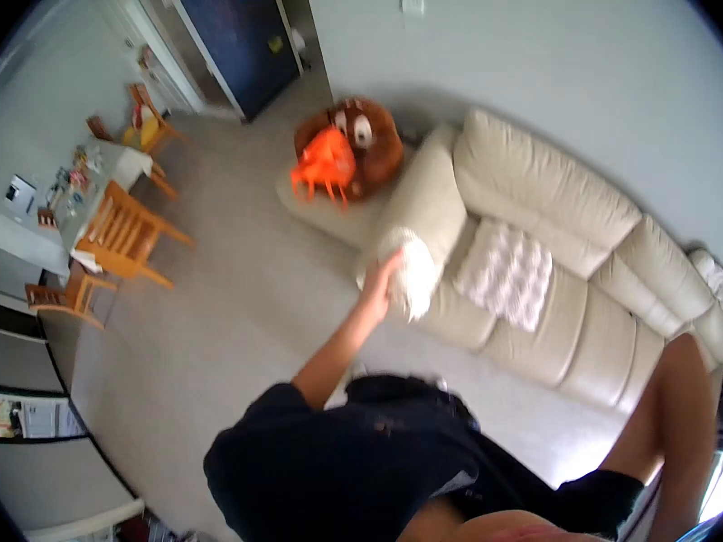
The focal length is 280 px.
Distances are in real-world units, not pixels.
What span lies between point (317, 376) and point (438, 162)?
1.117 meters

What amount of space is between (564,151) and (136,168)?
2.750 m

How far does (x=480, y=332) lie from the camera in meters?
1.158

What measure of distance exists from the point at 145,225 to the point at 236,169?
0.812 metres

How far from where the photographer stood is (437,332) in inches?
49.03

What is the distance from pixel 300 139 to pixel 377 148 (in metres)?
0.410

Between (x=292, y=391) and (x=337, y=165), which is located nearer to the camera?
(x=292, y=391)

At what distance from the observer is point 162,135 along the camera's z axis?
1798mm

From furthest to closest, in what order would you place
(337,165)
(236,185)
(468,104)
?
(236,185) → (337,165) → (468,104)

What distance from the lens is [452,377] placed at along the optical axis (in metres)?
1.306

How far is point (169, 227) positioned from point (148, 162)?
2.112 ft

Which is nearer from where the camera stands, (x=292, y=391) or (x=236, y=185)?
(x=292, y=391)

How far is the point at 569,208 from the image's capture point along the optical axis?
1.014m

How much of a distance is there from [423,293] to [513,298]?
76.0 cm

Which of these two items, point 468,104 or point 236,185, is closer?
point 468,104

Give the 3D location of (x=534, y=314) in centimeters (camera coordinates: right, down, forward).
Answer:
(78.2, 19.2, 106.8)

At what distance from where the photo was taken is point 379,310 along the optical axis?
50.6 cm

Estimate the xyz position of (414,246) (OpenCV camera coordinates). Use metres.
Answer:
(0.105, -0.049, 0.542)

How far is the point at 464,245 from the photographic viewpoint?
1227mm

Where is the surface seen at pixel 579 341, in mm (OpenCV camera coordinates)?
(1146, 356, 1090)

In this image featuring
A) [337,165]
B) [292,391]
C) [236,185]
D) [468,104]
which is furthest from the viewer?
[236,185]

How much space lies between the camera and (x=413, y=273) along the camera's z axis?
537mm

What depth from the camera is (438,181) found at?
121.9 cm
